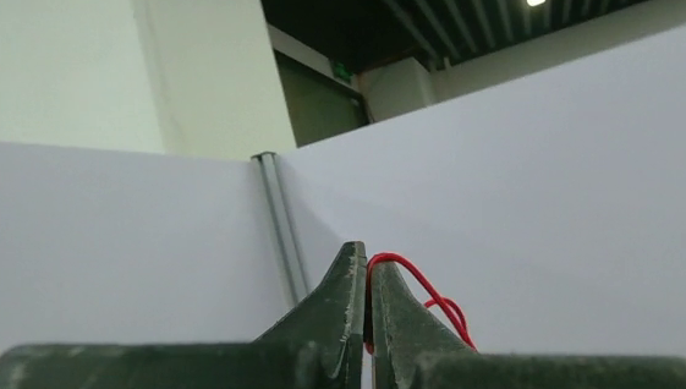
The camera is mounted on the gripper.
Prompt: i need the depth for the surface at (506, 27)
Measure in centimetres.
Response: roughly 362.6 centimetres

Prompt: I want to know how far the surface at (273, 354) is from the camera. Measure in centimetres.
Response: roughly 3.6 centimetres

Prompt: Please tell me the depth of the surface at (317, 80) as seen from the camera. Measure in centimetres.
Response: roughly 368.4 centimetres

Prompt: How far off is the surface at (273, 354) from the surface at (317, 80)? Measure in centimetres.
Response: roughly 374.0 centimetres

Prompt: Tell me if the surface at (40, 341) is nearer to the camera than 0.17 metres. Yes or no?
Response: no

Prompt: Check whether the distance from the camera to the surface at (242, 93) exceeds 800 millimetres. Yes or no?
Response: yes

